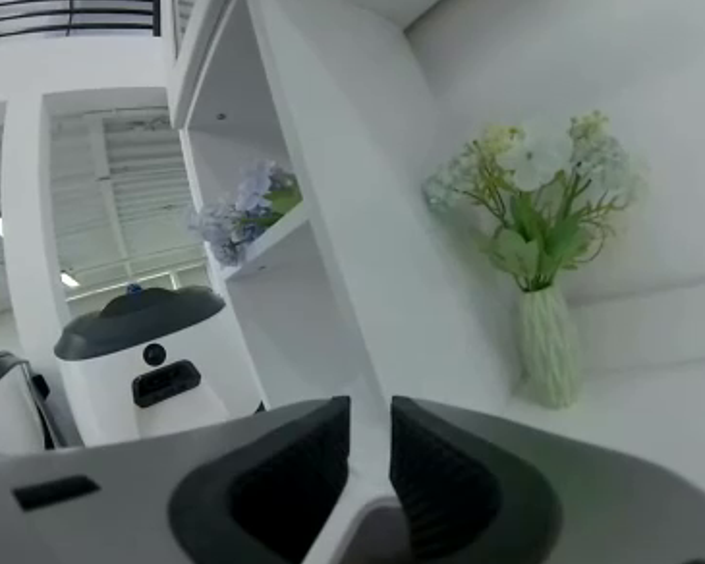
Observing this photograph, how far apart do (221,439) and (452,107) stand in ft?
1.337

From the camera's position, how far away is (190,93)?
33.1 centimetres

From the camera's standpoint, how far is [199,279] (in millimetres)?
4433

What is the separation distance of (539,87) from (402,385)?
337 millimetres

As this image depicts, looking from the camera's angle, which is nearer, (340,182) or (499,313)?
(340,182)

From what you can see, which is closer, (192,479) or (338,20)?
(192,479)

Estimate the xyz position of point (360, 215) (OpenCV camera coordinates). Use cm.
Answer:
(0.5, -4.9, 21.0)

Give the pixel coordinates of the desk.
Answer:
(676, 420)

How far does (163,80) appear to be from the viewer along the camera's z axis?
1.424 m

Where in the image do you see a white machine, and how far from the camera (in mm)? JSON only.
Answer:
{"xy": [143, 340], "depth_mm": 634}

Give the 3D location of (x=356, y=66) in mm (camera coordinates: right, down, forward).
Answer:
(2, -207, 239)

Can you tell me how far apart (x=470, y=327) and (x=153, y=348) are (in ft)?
2.352

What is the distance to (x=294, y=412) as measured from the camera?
102mm

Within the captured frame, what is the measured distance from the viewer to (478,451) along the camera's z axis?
0.244ft

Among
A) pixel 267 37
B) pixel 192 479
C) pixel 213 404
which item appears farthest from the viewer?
pixel 213 404

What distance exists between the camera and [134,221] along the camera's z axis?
330.3 centimetres

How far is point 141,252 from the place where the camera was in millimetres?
3550

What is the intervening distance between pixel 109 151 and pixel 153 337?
7.375 ft

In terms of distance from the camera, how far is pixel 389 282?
215 mm
